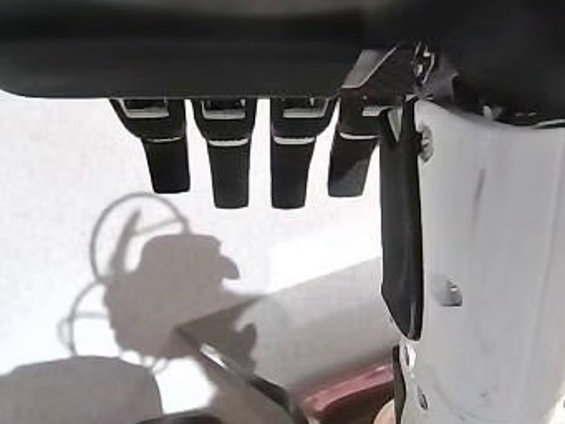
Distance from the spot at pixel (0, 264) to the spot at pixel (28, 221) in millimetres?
Estimated: 51 mm.
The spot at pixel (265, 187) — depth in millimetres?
Maybe 625 mm.
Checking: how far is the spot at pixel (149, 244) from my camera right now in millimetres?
The camera is 577 mm from the spot at pixel (149, 244).
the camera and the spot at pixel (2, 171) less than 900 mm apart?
Yep
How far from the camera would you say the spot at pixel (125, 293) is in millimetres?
The camera is 557 mm from the spot at pixel (125, 293).
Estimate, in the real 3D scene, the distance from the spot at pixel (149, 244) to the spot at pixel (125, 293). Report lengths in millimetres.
approx 59 mm
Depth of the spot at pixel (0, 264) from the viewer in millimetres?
That's 531 mm.
